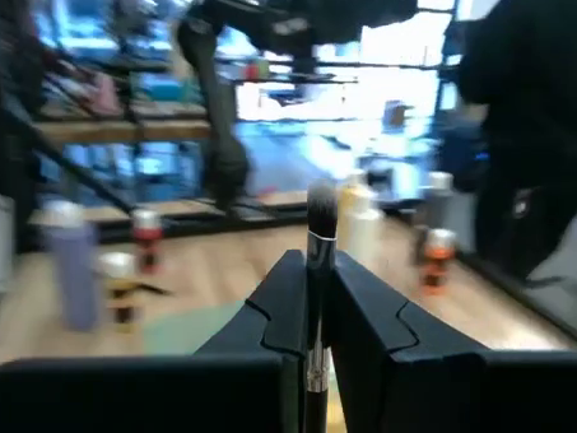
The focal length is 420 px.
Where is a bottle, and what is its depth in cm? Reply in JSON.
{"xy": [70, 237], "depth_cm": 47.9}
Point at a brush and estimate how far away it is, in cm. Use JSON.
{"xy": [321, 265], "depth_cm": 9.5}
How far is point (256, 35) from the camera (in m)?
0.612
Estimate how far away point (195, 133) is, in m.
1.762
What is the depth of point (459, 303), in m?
0.619
